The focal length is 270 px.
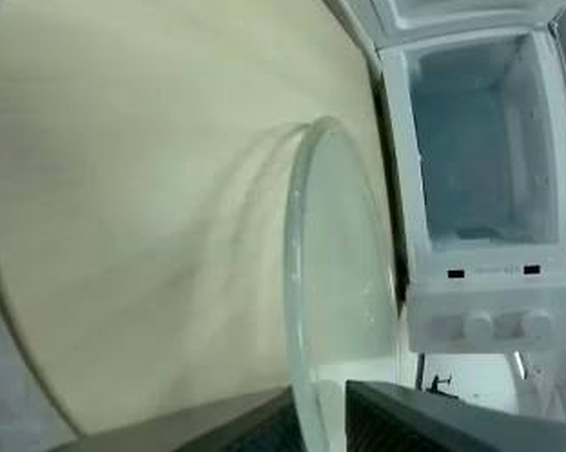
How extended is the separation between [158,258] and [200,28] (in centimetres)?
8.0

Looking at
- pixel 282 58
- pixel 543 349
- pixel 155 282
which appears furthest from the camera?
pixel 543 349

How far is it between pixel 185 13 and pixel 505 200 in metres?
0.63

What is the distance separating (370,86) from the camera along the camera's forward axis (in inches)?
13.50

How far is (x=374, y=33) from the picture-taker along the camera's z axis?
27.5 cm

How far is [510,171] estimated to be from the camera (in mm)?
436

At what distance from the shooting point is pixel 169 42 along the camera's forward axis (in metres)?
0.08

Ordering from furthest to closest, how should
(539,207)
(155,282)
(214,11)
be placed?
1. (539,207)
2. (214,11)
3. (155,282)

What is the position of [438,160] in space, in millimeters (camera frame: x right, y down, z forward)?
(326, -146, 521)

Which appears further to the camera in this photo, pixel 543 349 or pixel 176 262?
pixel 543 349

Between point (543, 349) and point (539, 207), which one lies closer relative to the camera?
point (543, 349)

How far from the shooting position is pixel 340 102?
21.6 cm

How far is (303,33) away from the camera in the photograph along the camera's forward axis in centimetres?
16.4

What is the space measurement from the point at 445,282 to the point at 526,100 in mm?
303

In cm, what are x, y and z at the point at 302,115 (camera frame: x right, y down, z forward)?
(1.0, -6.3, 15.2)

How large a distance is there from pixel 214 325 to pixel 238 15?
4.94 inches

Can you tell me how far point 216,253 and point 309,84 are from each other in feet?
0.42

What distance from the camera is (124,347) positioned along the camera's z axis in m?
0.06

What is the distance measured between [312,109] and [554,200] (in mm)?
326

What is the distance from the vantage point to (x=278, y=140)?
0.13 metres

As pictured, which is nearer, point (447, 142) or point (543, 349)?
point (543, 349)

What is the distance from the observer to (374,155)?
0.31m

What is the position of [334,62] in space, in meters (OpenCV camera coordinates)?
(0.040, -0.140, 0.214)
